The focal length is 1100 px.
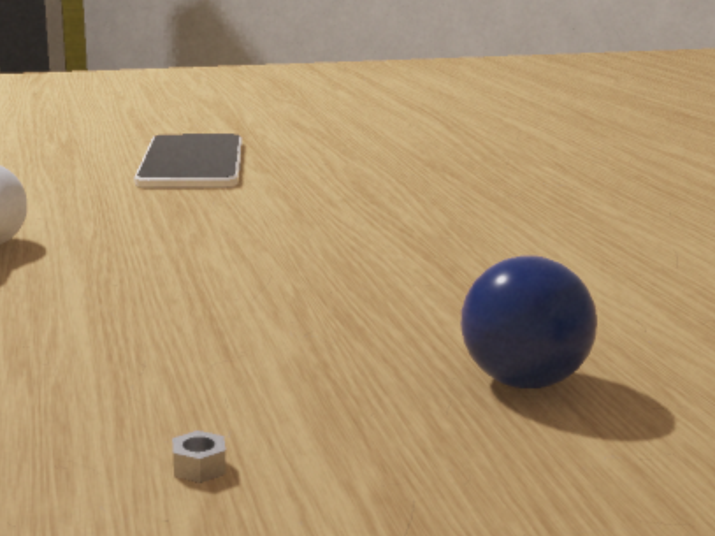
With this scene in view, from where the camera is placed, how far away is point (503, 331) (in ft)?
1.495

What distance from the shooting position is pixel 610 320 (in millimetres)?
564

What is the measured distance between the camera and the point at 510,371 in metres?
0.462

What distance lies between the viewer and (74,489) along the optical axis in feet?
1.277

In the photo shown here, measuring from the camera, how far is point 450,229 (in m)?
0.710

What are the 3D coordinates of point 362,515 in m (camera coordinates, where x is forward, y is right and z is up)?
(0.380, 0.002, -0.085)

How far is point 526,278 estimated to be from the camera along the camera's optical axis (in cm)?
45.9

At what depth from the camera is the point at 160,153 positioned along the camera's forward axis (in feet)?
2.835

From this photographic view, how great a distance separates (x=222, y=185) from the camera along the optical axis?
0.795 metres

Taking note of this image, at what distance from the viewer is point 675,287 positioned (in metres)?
0.614
